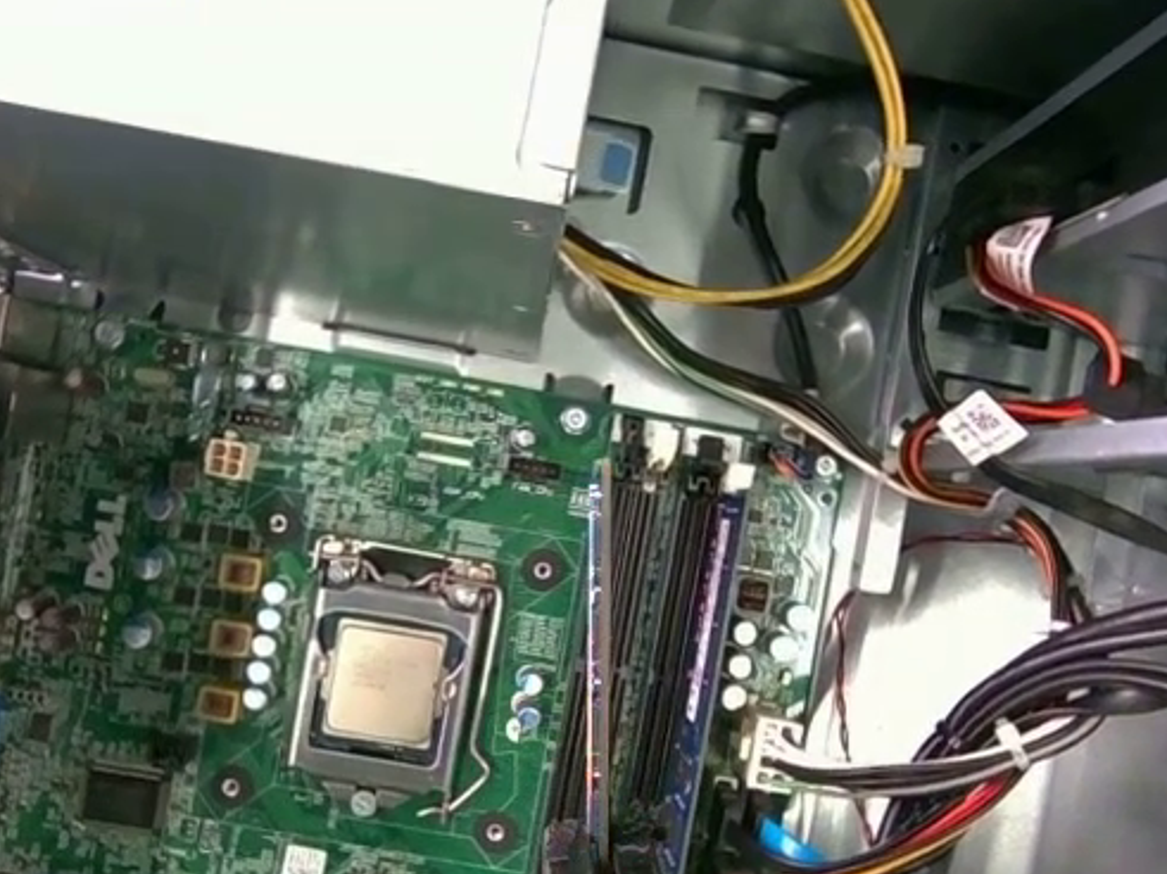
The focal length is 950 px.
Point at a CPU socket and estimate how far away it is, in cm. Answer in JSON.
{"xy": [407, 623], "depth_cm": 26.0}
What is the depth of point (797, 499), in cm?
26.9
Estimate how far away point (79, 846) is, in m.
0.26
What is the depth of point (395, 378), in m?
0.27
